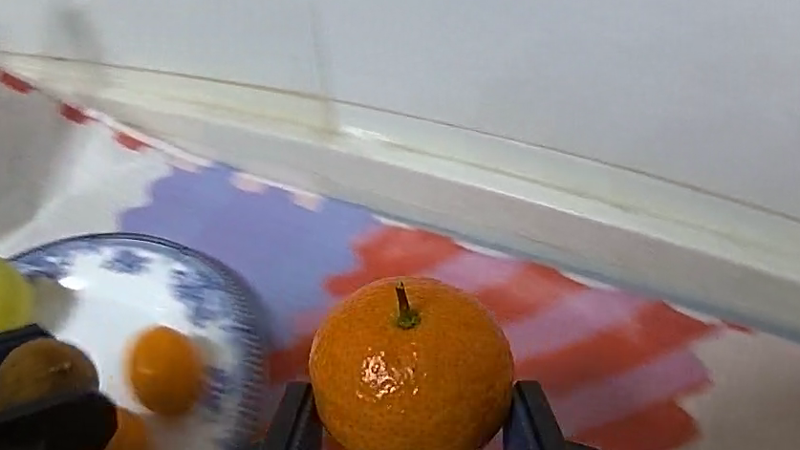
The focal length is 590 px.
From the image, the width of the orange @ (411,367) is estimated at 3.9 cm.
From the lens, the plate is about 27.6 cm away.
The range from the camera to the orange @ (411,367) is 10.1 cm.
